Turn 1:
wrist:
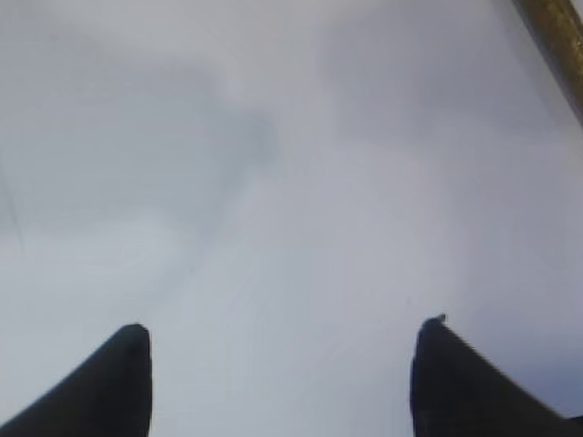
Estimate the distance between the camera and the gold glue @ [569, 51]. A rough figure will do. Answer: About 22 centimeters
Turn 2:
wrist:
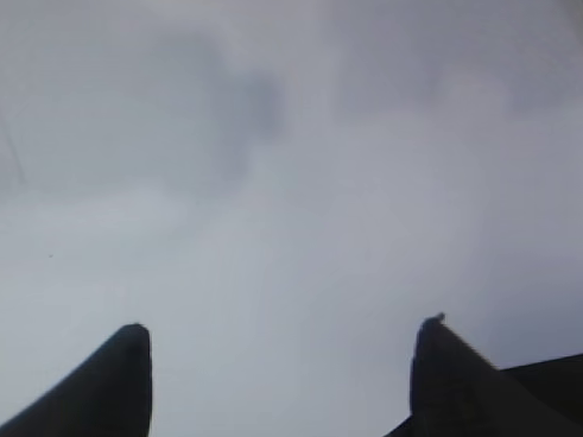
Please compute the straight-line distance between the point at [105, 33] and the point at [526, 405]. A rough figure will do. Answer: About 17 centimeters
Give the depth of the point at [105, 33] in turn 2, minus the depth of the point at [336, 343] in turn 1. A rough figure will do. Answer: -4 centimeters
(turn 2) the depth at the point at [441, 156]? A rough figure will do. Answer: About 22 centimeters
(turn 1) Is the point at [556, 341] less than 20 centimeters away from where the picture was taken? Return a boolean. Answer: False
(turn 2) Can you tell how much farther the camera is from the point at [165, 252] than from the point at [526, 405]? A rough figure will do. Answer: About 13 centimeters
